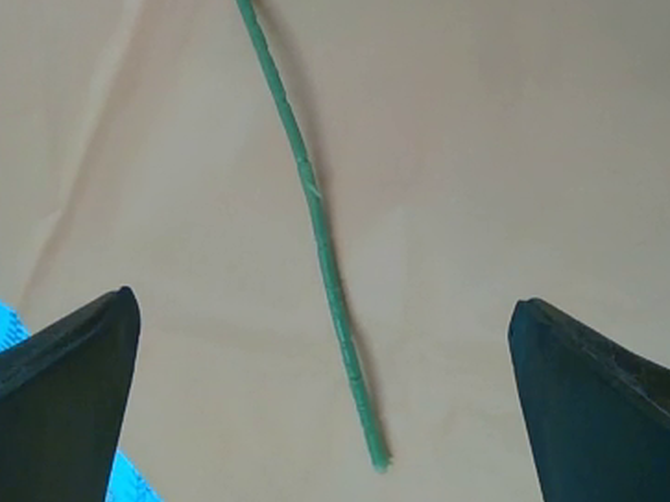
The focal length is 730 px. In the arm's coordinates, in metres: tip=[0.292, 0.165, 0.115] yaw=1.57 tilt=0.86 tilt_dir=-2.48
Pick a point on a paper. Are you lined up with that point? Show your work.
Paper: at (591, 23)
Going straight down, the gripper lands at: (512, 220)
Gap right in the picture ≈ 0.020 m
Gap up in the picture ≈ 0.060 m
Picture right, in the arm's axes = (cos(yaw), sin(yaw)) = (cos(1.57), sin(1.57)) = (0.001, 1.000)
Picture up, in the arm's axes = (-sin(yaw), cos(yaw)) = (-1.000, 0.001)
Move = gap right × picture right + gap up × picture up = 0.020 × (0.001, 1.000) + 0.060 × (-1.000, 0.001) = (-0.060, 0.020) m
Goal = tip + move = (0.292, 0.165) + (-0.060, 0.020) = (0.232, 0.185) m
Length of the move = √((-0.060)² + 0.020²) = 0.063 m
Lined up (within 0.02 m)? 0.063 ≥ 0.02, so no
